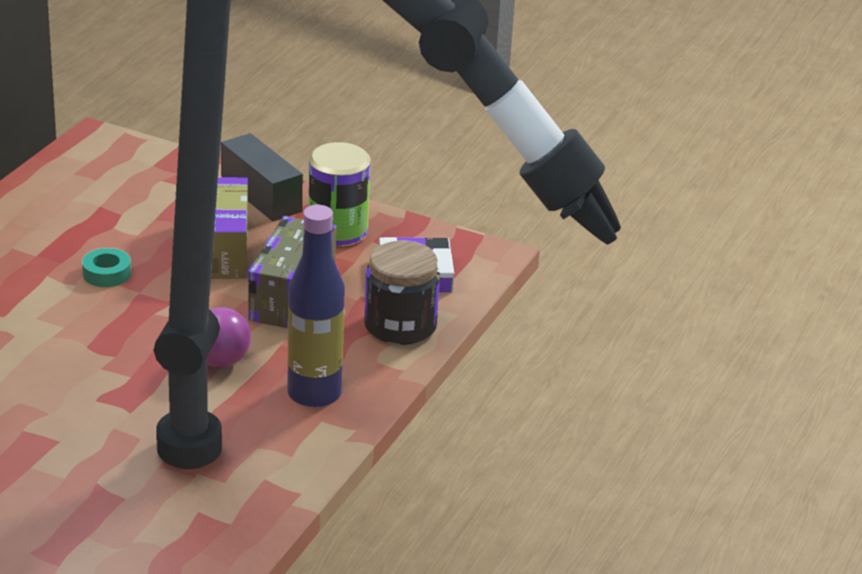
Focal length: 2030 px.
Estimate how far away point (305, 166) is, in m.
3.875
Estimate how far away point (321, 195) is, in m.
2.450
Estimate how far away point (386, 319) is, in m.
2.301
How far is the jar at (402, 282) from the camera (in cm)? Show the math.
Real size ≈ 11.8 cm
Edge pixels: (400, 344), (404, 241)
Apparent size = sqrt((404 - 400)^2 + (344 - 241)^2) = 103 px
Distance = focal length * real size / apparent size = 2030 * 11.8 / 103 = 232.6 cm
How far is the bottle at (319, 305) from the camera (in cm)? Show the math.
Real size ≈ 5.9 cm
Edge pixels: (288, 305), (344, 306)
Apparent size = sqrt((344 - 288)^2 + (306 - 305)^2) = 56 px
Distance = focal length * real size / apparent size = 2030 * 5.9 / 56 = 213.9 cm
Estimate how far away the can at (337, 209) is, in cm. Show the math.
Real size ≈ 12.7 cm
Edge pixels: (337, 247), (339, 143)
Apparent size = sqrt((339 - 337)^2 + (247 - 143)^2) = 104 px
Distance = focal length * real size / apparent size = 2030 * 12.7 / 104 = 247.9 cm
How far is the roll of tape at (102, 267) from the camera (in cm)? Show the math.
Real size ≈ 5.6 cm
Edge pixels: (83, 267), (130, 267)
Apparent size = 130 - 83 = 47 px
Distance = focal length * real size / apparent size = 2030 * 5.6 / 47 = 241.9 cm
